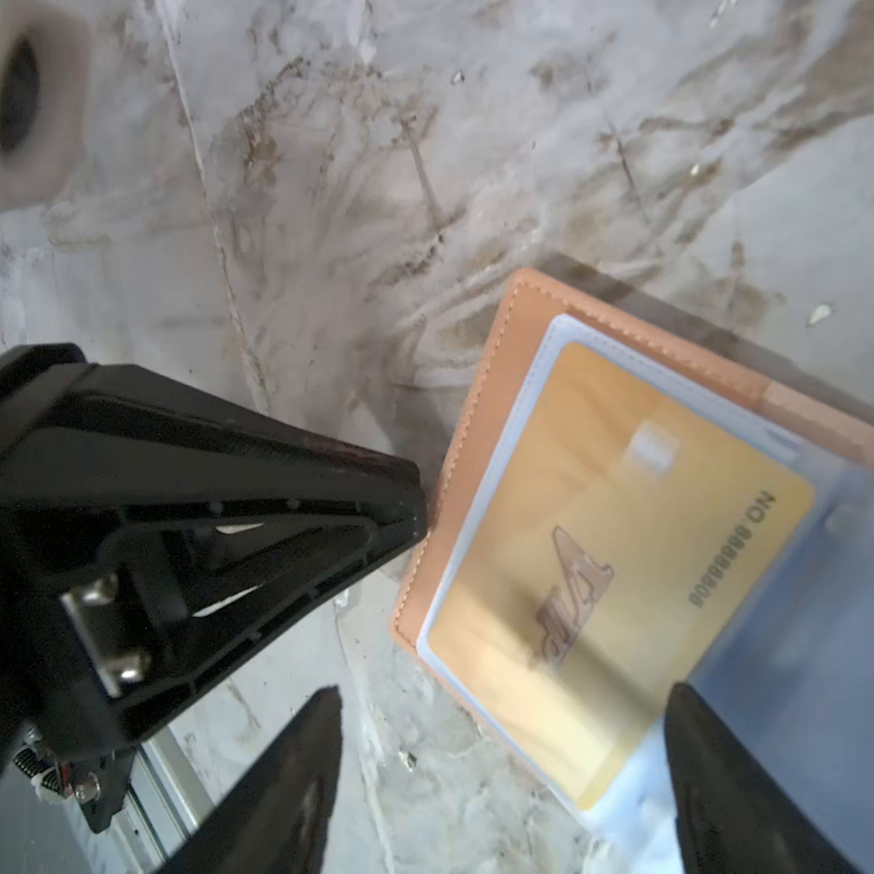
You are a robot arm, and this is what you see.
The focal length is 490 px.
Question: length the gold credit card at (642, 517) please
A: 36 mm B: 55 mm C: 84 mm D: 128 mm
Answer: C: 84 mm

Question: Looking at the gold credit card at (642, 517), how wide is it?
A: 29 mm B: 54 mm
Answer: B: 54 mm

